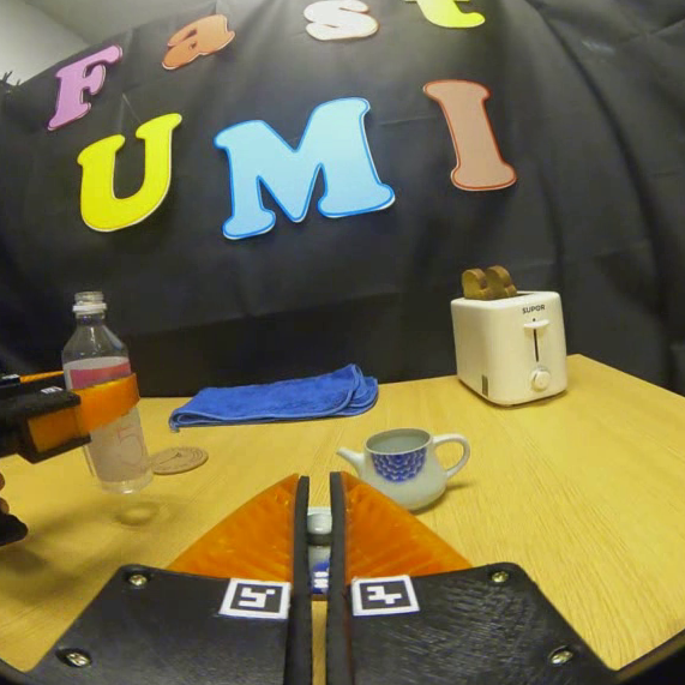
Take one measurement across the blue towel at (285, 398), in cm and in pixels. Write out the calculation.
Physical size ≈ 35.9 cm
Opposite edges: (170, 415), (376, 386)
Size in pixels = √((376 − 170)² + (415 − 386)²) = 208 px
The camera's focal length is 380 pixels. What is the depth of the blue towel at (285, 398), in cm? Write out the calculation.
Distance = focal length × physical size ÷ size in pixels = 380 × 35.9 ÷ 208 = 65.6 cm
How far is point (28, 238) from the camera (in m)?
0.781
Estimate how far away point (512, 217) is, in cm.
68.1
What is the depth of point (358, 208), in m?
0.708
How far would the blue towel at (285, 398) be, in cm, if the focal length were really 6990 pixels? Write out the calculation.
Distance = focal length × physical size ÷ size in pixels = 6990 × 35.9 ÷ 208 = 1206.4 cm
